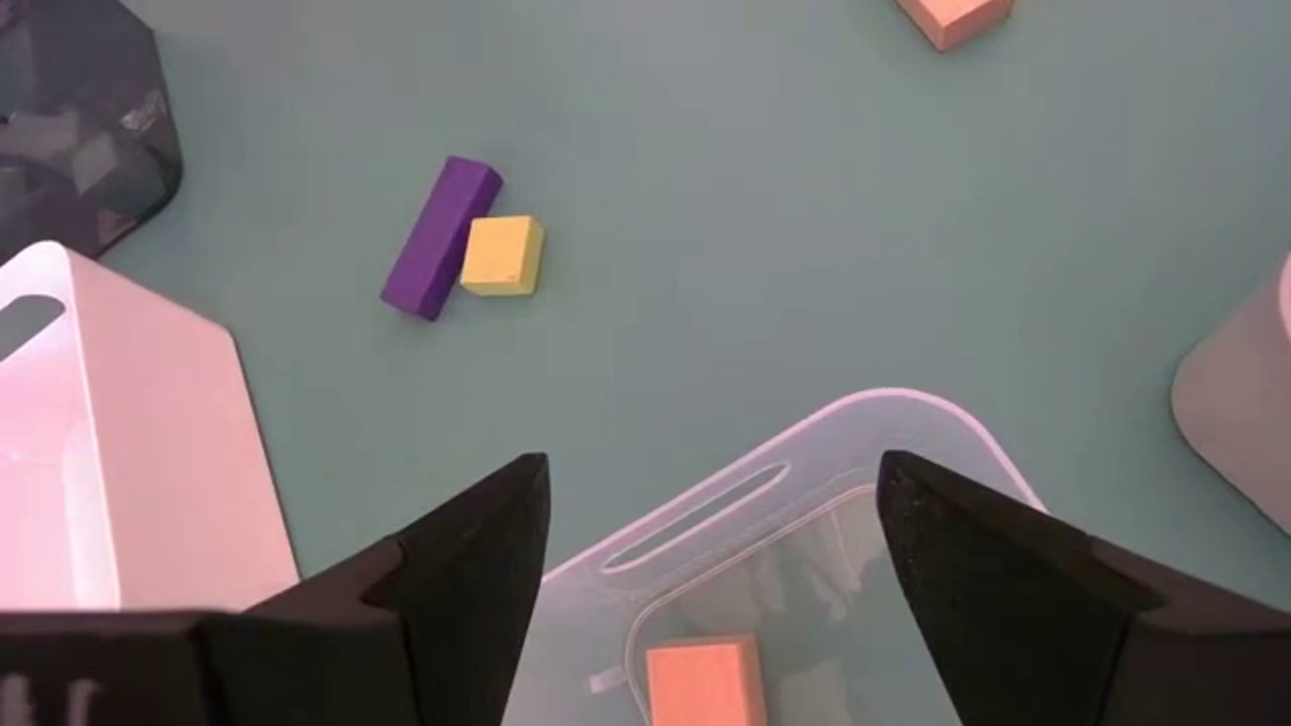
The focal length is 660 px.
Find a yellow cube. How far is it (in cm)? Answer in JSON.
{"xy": [505, 245], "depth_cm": 28.3}
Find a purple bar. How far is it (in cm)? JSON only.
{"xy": [418, 283], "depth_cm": 29.4}
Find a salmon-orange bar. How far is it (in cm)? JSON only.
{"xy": [707, 674], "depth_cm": 19.1}
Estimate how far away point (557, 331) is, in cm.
28.1
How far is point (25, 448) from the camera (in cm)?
33.2
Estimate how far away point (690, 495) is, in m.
0.161
